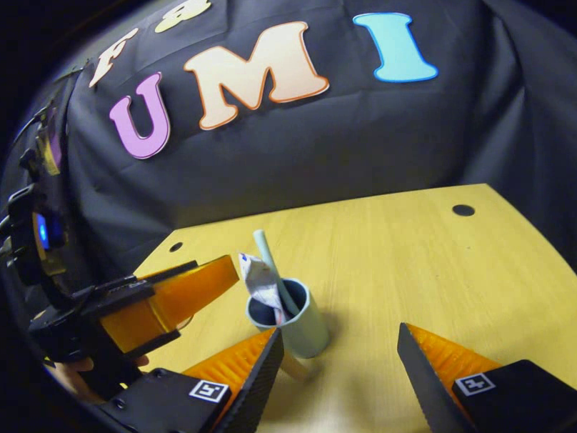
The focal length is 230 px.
Looking at this photo, would you say the cup at x=309, y=332 is nearer to the camera than the desktop at x=452, y=271?

yes

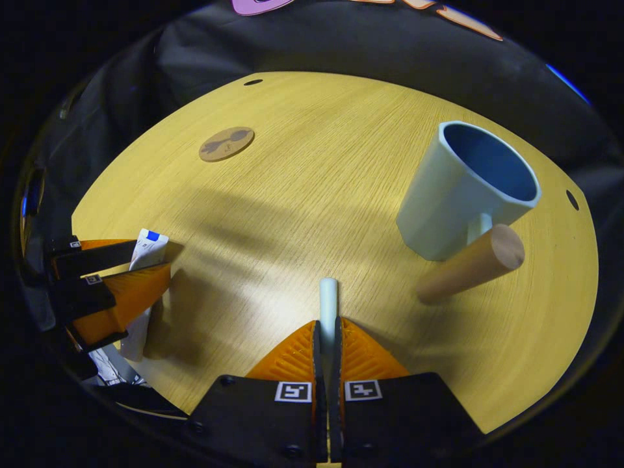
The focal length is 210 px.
Looking at this photo, would you say the cup at x=463, y=188 is nearer to the camera than pixel x=246, y=209?

yes

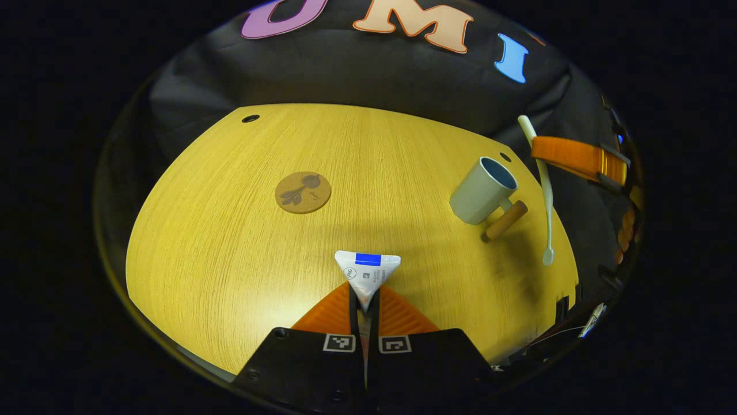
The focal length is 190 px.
Looking at this photo, would you say the pale cup at x=482, y=190 is nearer to the camera than the round cork coaster at x=302, y=192?

yes

